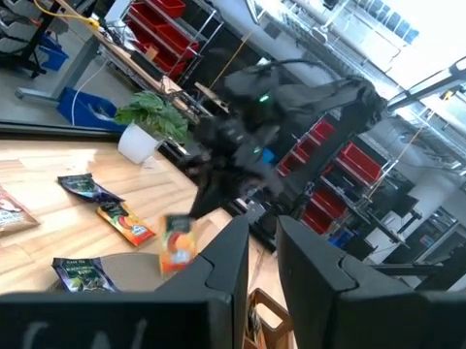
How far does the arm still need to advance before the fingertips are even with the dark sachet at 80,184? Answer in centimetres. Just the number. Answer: 30.9
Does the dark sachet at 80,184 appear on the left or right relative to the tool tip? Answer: left
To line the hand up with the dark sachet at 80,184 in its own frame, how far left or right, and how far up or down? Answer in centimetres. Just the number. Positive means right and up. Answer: (-22.7, -10.3)
